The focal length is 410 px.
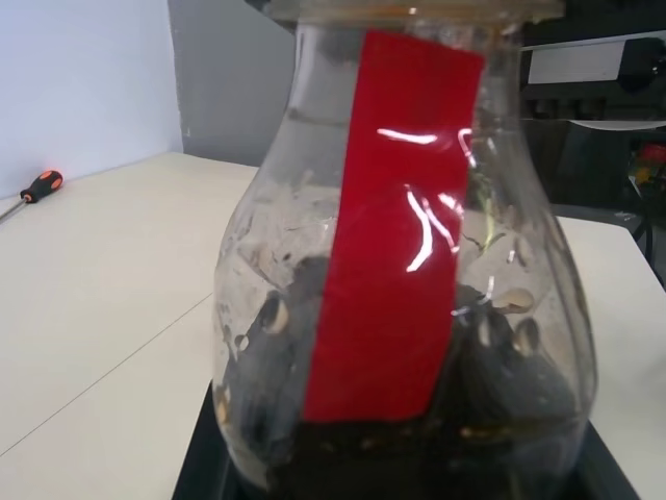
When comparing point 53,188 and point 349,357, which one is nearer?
point 349,357

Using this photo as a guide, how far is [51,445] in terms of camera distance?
0.742 feet

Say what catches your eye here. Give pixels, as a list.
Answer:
- drink (395, 449)

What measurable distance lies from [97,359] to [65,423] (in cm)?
5.6

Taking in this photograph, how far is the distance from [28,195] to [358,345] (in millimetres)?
655

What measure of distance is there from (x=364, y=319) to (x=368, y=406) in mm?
19

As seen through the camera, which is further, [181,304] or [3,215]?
[3,215]

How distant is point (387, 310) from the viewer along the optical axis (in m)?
0.078

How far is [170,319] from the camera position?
333 mm

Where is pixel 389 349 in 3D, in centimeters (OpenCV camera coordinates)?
(1.0, 1.6, 7.0)

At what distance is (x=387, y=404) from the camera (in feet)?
0.203

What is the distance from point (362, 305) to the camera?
3.14 inches

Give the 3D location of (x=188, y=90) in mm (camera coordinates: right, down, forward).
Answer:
(-292, -332, 820)

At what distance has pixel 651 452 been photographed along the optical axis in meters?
0.234

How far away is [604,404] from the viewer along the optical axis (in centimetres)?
26.5

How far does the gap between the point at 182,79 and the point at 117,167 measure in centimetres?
22.9

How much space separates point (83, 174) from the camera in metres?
0.666
